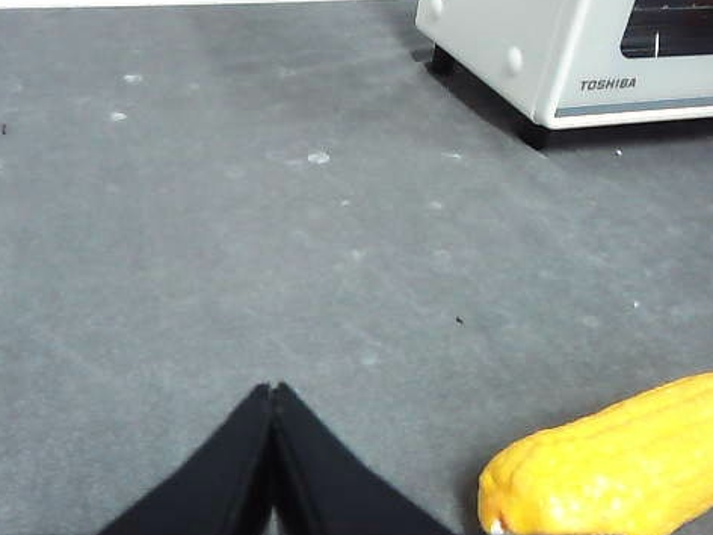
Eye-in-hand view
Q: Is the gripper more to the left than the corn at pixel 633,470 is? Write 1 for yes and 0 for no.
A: 1
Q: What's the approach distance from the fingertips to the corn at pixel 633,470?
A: 7.0 cm
